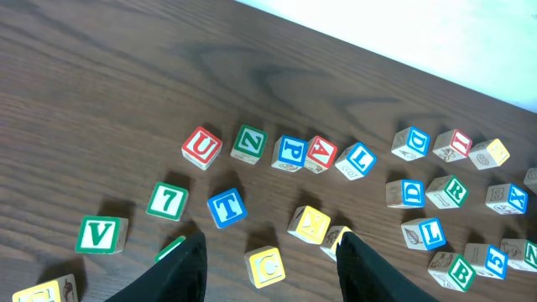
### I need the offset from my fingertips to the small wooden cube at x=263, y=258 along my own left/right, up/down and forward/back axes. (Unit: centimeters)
left 0.6 cm / down 13.2 cm / forward 11.6 cm

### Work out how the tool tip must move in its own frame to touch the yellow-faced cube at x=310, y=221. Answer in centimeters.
right 4.2 cm / down 11.5 cm / forward 14.8 cm

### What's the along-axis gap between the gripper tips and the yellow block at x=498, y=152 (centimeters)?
26.4 cm

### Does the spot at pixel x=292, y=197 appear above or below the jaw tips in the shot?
above

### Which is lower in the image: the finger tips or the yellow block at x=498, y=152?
the finger tips

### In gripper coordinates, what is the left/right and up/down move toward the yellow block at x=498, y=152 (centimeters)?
right 31.5 cm / down 9.3 cm

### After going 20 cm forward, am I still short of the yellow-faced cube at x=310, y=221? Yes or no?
no

